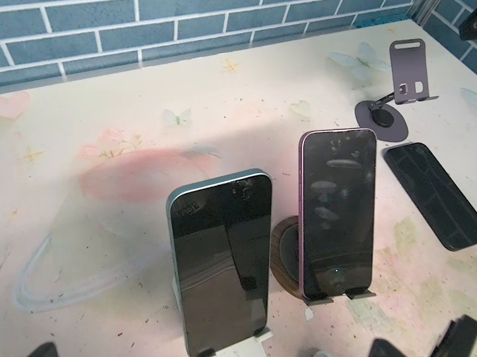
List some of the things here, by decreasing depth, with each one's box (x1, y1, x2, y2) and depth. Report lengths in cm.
- dark gray phone stand: [354, 39, 438, 142], 42.7 cm
- black smartphone: [298, 128, 376, 301], 26.9 cm

